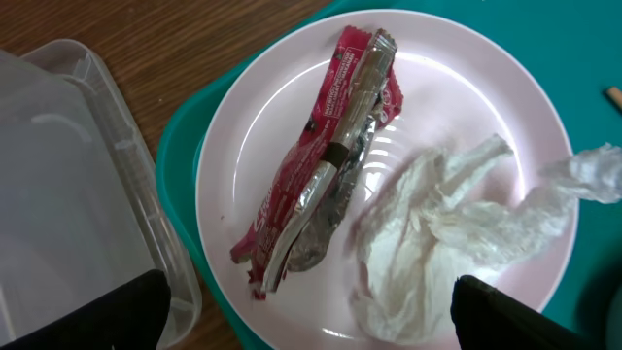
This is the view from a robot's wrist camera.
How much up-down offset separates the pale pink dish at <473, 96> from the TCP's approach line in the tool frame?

Target offset 3.6 cm up.

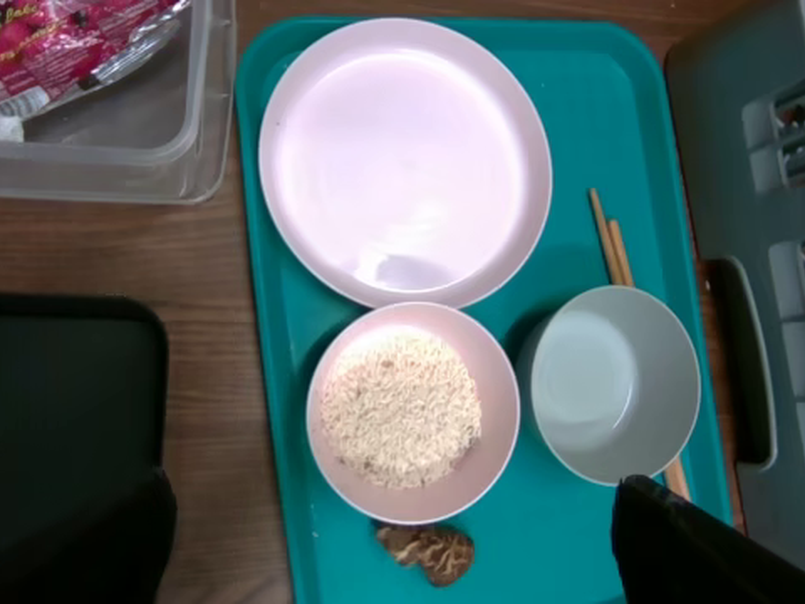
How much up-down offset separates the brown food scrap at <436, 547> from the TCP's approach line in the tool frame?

Target offset 19.2 cm down.

